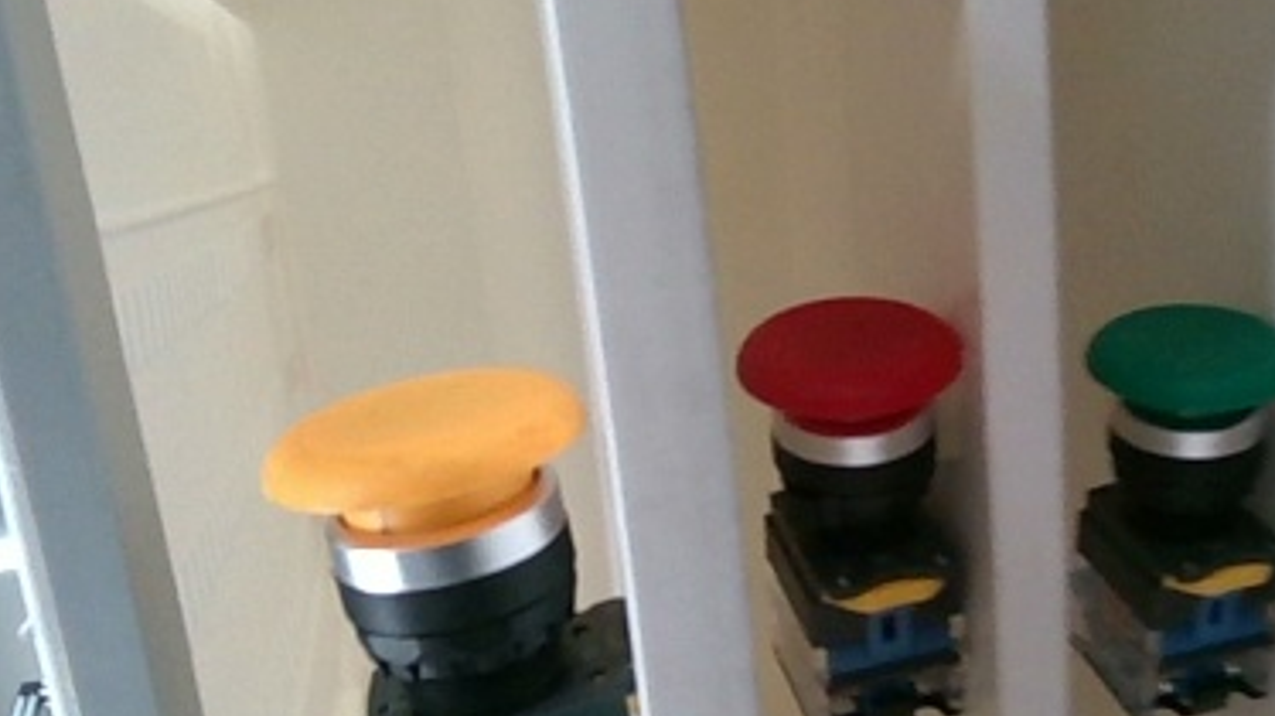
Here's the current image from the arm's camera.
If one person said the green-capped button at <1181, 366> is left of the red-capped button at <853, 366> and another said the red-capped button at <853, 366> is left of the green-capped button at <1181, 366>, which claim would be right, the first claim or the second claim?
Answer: the second claim
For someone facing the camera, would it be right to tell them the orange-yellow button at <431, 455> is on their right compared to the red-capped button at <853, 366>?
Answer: yes
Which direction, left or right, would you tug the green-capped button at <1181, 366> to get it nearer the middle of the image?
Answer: left
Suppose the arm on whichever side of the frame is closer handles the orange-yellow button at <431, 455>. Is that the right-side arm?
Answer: no
